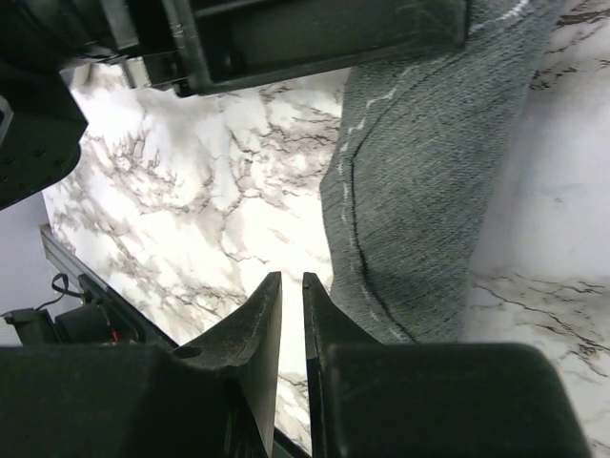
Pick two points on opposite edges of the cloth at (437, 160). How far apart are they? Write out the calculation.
Physical size ≈ 5.6 cm
Edges: (340, 130), (493, 178)
Size in pixels = √((493 - 340)² + (178 - 130)²) = 160 px
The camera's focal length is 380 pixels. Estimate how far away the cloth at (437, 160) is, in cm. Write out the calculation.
Depth = focal length × physical size / size in pixels = 380 × 5.6 / 160 = 13.3 cm
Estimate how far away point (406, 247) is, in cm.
14.0
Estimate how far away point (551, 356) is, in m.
0.16
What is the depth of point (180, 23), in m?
0.12
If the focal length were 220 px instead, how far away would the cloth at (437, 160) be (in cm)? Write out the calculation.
Depth = focal length × physical size / size in pixels = 220 × 5.6 / 160 = 7.7 cm
